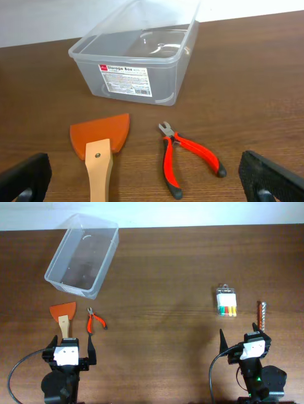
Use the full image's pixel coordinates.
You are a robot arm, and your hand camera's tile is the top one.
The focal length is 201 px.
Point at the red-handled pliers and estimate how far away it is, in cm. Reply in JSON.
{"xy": [196, 149], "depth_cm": 26.0}
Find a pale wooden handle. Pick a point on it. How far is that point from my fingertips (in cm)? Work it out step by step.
Where the fingertips would meet: pixel (144, 162), depth ~ 9.5 cm
Pale wooden handle: pixel (99, 168), depth ~ 25.2 cm
Forward = object depth - fingertip depth = 25.2 - 9.5 = 15.7 cm
Right of the fingertips ~ -5.9 cm
Down from the fingertips ~ 6.3 cm
Distance = sqrt(forward**2 + right**2 + down**2) = sqrt(15.7**2 + (-5.9)**2 + 6.3**2) = 17.9 cm
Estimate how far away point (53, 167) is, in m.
0.278
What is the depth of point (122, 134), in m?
0.297
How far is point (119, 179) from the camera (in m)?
0.252
